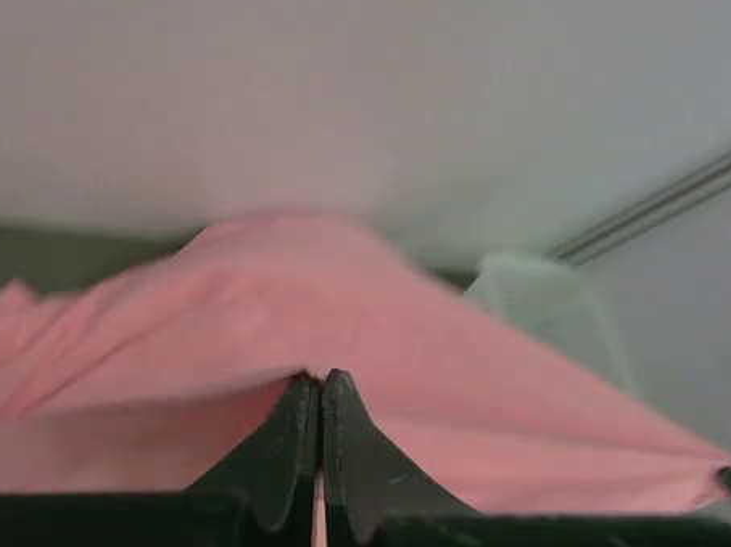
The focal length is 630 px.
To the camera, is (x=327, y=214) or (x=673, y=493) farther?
(x=327, y=214)

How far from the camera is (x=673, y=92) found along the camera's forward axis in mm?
594

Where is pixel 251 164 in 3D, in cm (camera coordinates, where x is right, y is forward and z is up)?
(-9.0, 49.6, 8.5)

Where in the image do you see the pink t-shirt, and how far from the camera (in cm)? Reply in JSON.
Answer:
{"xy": [277, 320], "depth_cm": 53.1}

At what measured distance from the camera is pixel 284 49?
397 mm

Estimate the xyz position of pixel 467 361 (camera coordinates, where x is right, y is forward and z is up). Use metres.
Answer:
(0.083, 0.519, -0.072)

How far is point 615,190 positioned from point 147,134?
0.551m

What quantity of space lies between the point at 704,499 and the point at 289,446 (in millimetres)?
450

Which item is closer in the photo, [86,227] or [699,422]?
[86,227]

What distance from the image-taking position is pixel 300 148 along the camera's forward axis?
1.632 ft

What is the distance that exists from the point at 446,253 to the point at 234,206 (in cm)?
32.4

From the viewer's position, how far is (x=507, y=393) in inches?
19.42

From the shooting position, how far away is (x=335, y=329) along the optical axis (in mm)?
541

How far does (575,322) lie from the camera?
0.899 m

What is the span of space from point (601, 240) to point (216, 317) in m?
0.564

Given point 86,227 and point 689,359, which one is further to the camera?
point 689,359

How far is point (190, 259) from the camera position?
0.533m

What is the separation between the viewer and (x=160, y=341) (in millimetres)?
489
